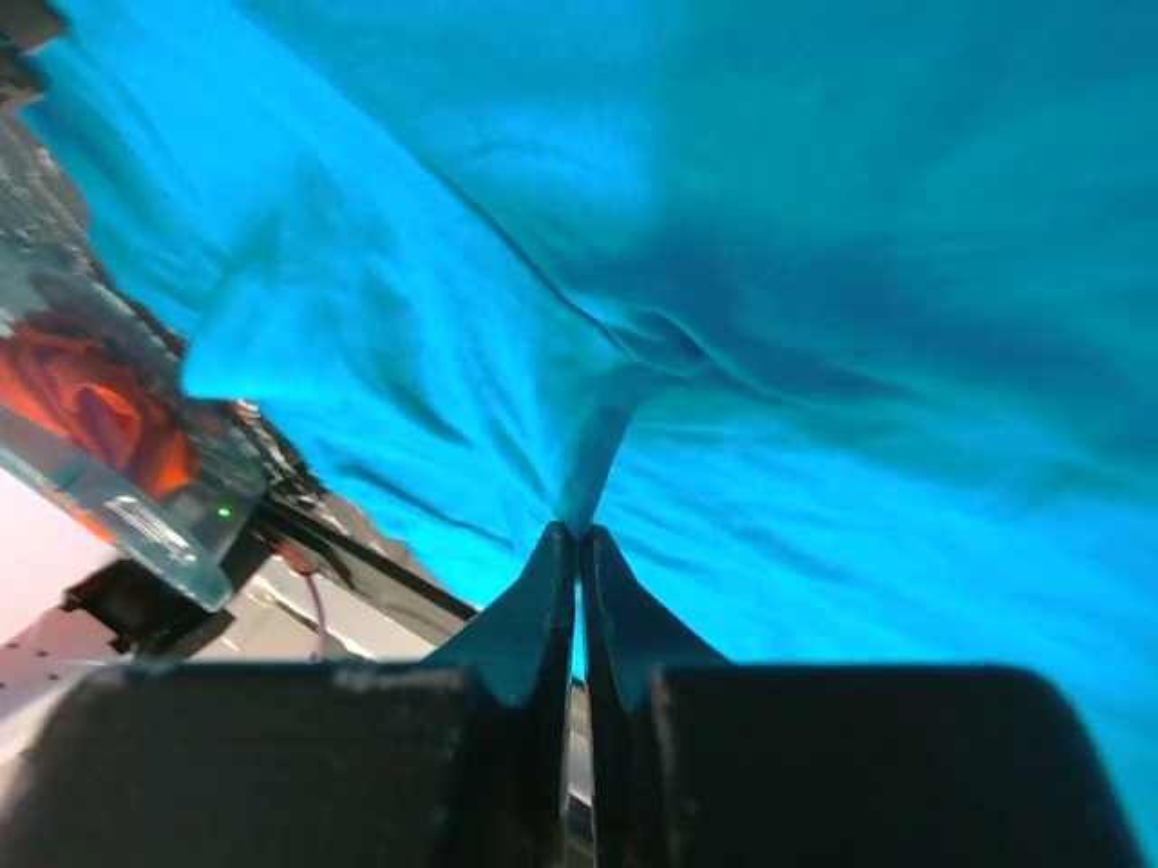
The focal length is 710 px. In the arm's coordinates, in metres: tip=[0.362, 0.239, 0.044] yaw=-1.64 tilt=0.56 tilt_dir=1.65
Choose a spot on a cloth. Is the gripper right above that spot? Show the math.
Cloth: at (773, 288)
Where the gripper would land: (652, 426)
Offset right in the image: about 0.019 m
Offset up in the image: about 0.053 m
Image right, in the arm's axes = (cos(yaw), sin(yaw)) = (cos(-1.64), sin(-1.64)) = (-0.069, -0.998)
Image up, in the arm's axes = (-sin(yaw), cos(yaw)) = (0.998, -0.069)
Move = offset right * image right + offset up * image up = 0.019 * (-0.069, -0.998) + 0.053 * (0.998, -0.069) = (0.052, -0.023) m
Goal = tip + move = (0.362, 0.239) + (0.052, -0.023) = (0.414, 0.216) m
Distance to move = sqrt(0.052^2 + (-0.023)^2) = 0.057 m
Lined up (within 0.02 m)? 0.057 >= 0.02, so no
